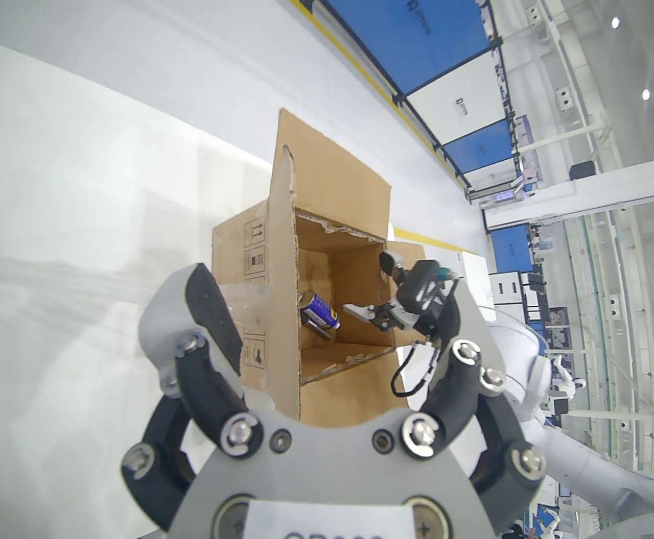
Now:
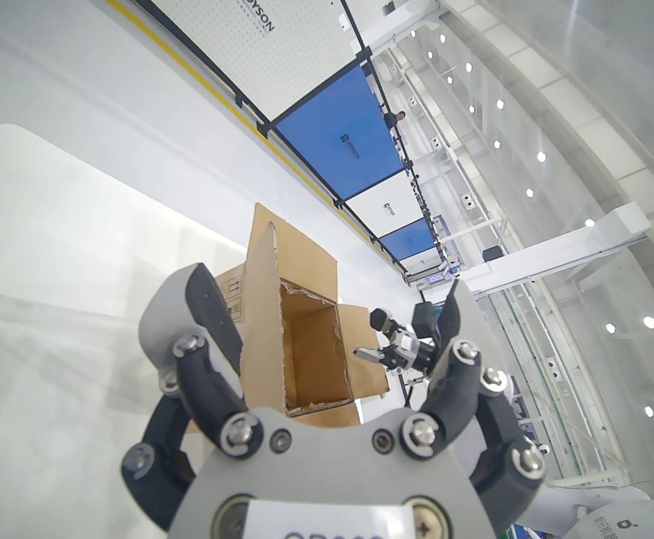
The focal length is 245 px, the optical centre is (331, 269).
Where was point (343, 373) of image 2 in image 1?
hidden
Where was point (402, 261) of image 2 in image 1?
[468, 174]
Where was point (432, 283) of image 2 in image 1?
[499, 201]
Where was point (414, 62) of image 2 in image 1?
out of view
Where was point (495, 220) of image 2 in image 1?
[596, 127]
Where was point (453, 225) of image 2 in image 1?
[540, 130]
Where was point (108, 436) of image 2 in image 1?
[145, 381]
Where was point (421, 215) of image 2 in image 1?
[501, 116]
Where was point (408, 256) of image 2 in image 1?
[476, 168]
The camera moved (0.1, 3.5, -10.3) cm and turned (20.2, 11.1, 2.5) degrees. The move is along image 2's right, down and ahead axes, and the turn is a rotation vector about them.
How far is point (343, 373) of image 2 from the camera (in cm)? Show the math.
Match in image 1: hidden, so can't triangulate
Depth ≈ 55.9 cm
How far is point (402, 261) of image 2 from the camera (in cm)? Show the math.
Match in image 1: (468, 174)
Lens distortion: small
With the camera's turn undone = (468, 174) rotated by (-20.2, -11.1, -2.5) degrees = (402, 264)
Shift in y = 264 − 261 = 3 px, too small to triangulate
Depth ≈ 555.4 cm
